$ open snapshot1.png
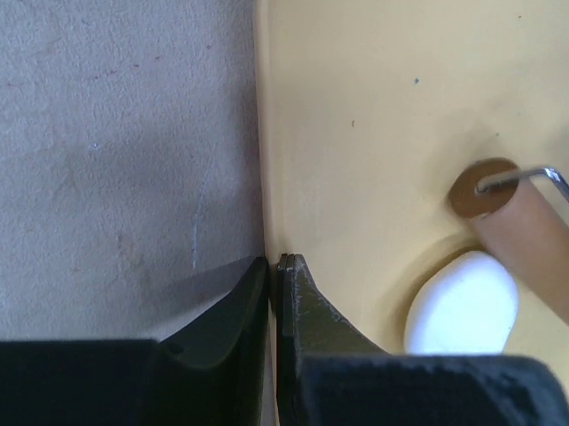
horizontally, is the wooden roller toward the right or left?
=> right
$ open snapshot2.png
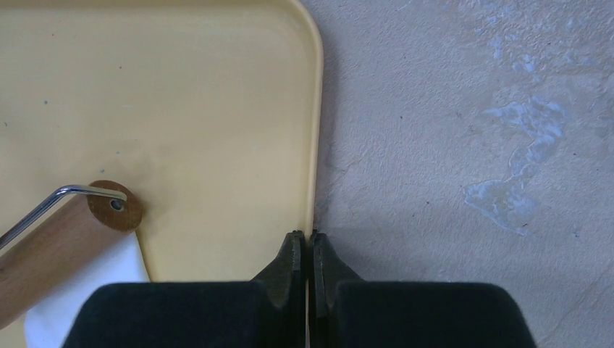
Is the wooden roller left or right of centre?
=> left
